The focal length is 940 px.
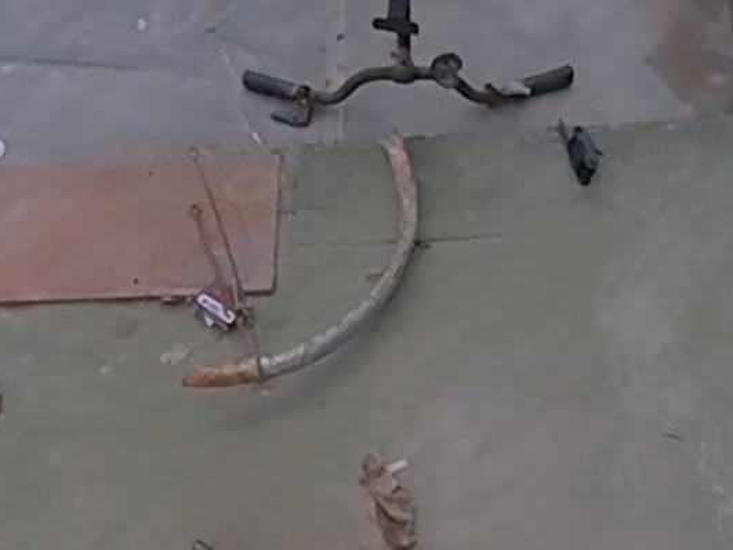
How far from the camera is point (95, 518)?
1.309m

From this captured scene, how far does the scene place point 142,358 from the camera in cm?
140.2

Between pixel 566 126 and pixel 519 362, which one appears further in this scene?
pixel 566 126

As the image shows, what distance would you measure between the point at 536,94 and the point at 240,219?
0.511 metres

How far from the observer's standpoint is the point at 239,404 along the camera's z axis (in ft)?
4.416

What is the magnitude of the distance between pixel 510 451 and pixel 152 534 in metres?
0.499

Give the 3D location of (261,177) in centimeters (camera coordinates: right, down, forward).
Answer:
(-16.6, -15.4, 149.5)

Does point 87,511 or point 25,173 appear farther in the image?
point 25,173

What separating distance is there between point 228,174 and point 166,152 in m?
0.116

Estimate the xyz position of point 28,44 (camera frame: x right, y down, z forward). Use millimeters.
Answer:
(-589, -400, 1647)

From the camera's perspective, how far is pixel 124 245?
4.836 ft

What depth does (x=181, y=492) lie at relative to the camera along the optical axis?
1.301 meters

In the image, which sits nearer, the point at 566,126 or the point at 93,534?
the point at 93,534

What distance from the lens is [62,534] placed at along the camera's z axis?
1.304m

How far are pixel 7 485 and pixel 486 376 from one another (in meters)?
0.696

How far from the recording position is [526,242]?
1.408 m

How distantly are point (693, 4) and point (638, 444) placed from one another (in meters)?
0.763

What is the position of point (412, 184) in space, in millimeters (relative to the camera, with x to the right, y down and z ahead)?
(70, -139, 1456)

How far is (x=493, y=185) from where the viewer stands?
1450mm

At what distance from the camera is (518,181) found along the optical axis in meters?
1.450

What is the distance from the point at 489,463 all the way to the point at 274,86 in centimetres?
70.8
